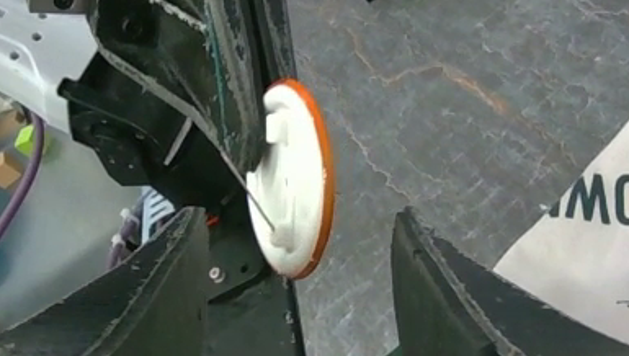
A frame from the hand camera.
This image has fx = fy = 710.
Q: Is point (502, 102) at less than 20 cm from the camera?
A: no
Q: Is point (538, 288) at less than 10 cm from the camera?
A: no
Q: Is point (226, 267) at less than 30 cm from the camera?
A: no
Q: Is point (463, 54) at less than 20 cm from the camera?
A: no
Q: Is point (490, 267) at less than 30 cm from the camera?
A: no
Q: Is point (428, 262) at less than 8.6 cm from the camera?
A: no
